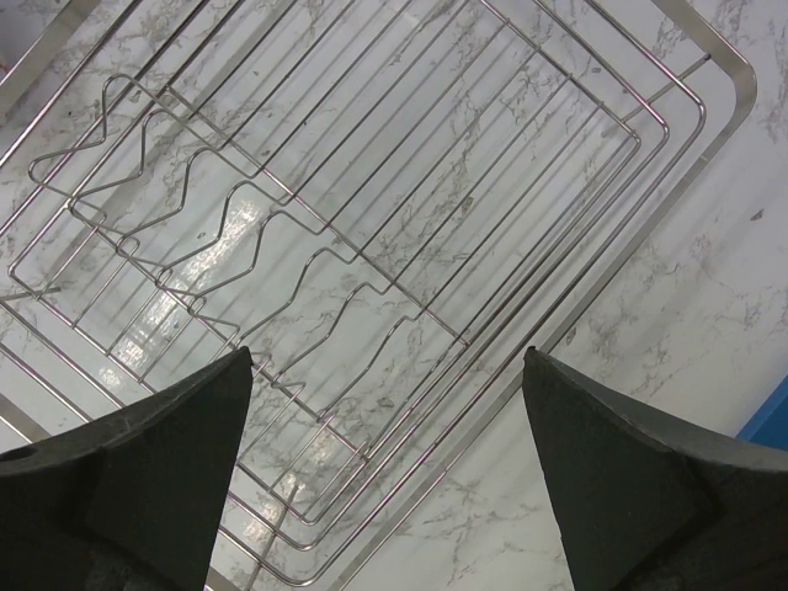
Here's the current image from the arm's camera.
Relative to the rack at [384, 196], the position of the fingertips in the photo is lower.
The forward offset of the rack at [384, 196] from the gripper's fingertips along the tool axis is 21.2 cm.
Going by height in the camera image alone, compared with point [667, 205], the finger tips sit lower.
